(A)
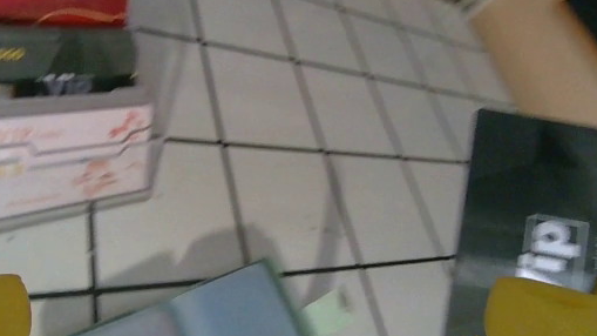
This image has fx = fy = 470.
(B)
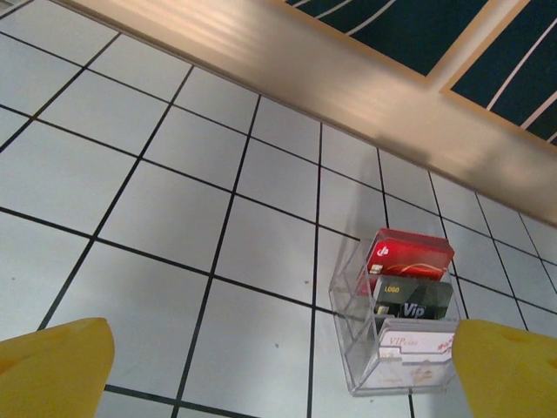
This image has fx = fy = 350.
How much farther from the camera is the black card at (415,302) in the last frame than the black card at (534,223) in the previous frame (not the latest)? 180 millimeters.
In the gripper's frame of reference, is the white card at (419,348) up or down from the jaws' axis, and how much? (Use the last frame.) Down 162 millimeters.
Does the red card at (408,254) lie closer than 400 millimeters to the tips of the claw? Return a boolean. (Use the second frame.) True
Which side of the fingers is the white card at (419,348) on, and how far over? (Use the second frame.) Right 119 millimeters.
